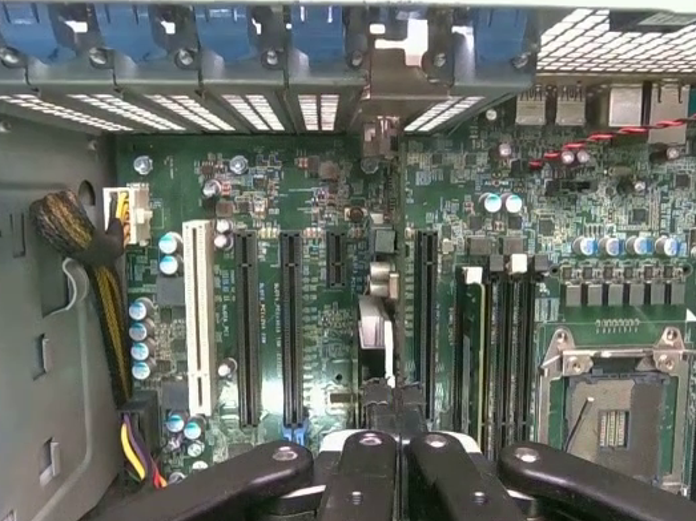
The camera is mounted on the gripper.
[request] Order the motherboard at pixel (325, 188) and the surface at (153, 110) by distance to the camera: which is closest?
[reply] It's the surface at (153, 110).
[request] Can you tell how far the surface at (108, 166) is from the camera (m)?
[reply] Roughly 0.233 m.
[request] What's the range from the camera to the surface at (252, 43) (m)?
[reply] The surface at (252, 43) sits about 0.117 m away.
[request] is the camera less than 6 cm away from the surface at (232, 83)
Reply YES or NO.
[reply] NO
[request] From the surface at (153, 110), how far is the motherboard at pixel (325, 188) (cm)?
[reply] Around 8.8 cm.
